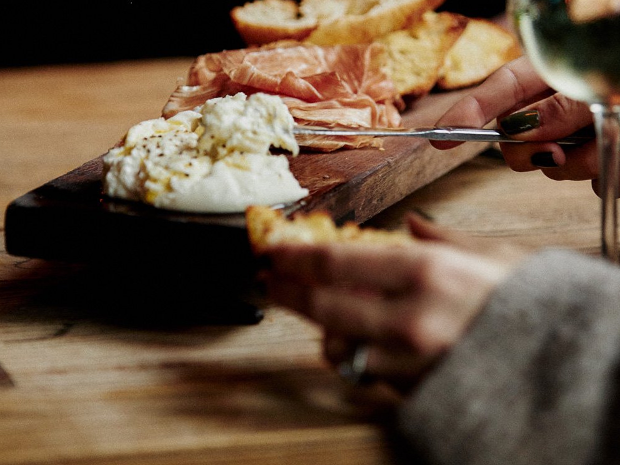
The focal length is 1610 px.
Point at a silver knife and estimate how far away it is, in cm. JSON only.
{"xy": [430, 134], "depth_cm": 77.1}
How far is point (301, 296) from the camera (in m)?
0.628
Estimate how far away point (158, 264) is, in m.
0.705
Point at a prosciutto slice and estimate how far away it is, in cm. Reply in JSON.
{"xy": [299, 84], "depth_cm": 83.0}
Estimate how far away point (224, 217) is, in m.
0.703
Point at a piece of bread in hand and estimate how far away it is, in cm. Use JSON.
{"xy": [310, 229], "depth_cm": 65.0}
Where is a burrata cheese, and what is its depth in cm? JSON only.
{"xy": [209, 158], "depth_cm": 71.9}
